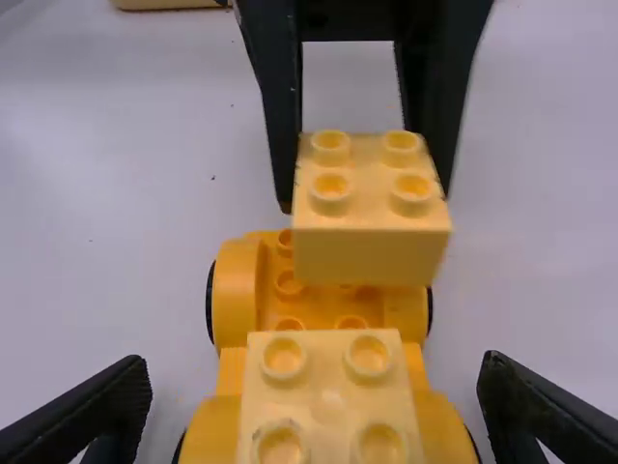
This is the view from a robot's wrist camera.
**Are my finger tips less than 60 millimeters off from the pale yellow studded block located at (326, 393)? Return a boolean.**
true

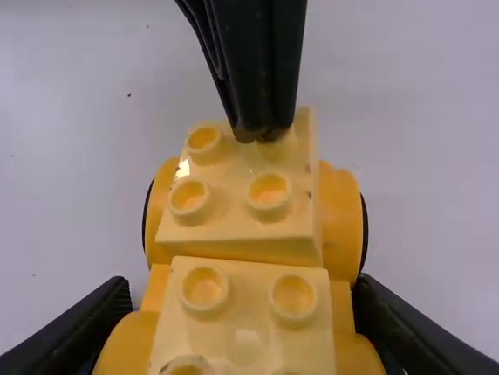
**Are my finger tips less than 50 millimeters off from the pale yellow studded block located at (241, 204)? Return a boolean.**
true

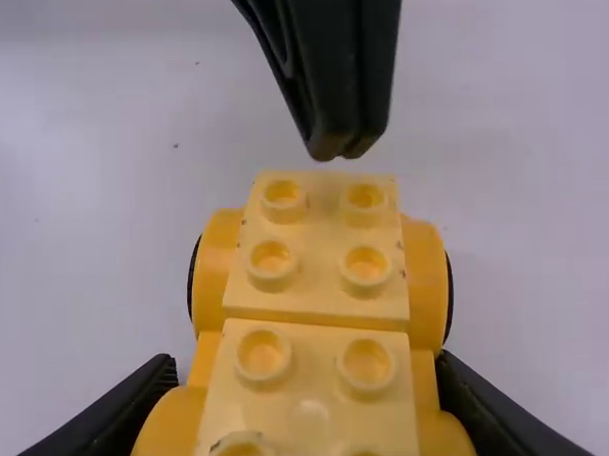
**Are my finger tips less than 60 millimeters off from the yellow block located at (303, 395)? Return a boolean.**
true

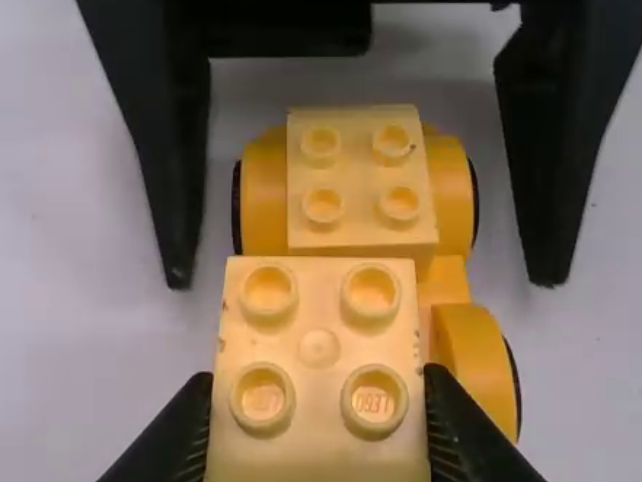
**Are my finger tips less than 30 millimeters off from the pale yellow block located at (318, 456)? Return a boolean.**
true

